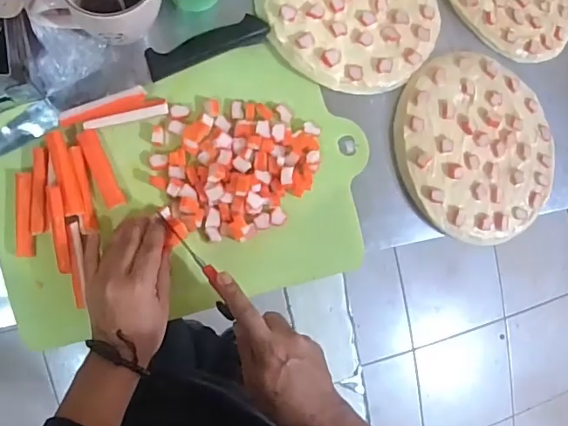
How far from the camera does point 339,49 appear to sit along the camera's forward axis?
0.514 metres

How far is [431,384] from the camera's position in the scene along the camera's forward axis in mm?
1360

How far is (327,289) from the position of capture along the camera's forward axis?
1278 millimetres

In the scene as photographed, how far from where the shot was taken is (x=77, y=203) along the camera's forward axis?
0.464m

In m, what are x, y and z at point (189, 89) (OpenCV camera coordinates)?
(-0.087, -0.119, 0.500)

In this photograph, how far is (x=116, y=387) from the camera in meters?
0.408

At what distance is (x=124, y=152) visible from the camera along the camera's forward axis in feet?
1.601

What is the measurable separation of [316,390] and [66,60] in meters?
0.376

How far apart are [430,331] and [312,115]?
0.974 meters

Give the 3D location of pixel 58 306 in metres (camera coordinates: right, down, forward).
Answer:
(-0.211, 0.087, 0.467)

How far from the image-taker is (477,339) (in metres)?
1.379

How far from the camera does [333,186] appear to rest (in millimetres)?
530

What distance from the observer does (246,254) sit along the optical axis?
0.520 metres

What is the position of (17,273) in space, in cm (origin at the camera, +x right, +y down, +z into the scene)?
(-25.0, 5.5, 45.8)
